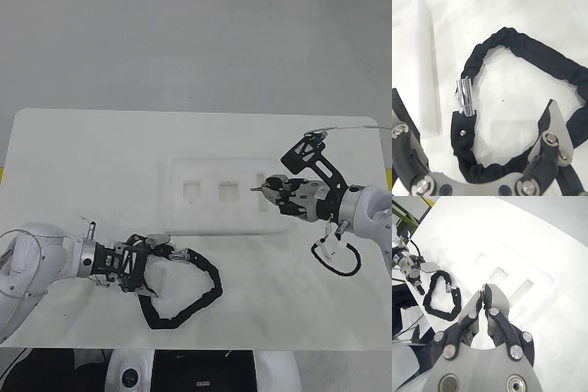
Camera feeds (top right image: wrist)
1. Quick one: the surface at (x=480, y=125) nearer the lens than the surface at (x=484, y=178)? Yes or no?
No.
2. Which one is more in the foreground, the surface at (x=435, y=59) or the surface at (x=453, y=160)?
The surface at (x=453, y=160).
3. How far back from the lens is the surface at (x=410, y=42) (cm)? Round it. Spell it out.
Twenty-two centimetres.
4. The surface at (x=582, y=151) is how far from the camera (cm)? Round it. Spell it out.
Seventeen centimetres.
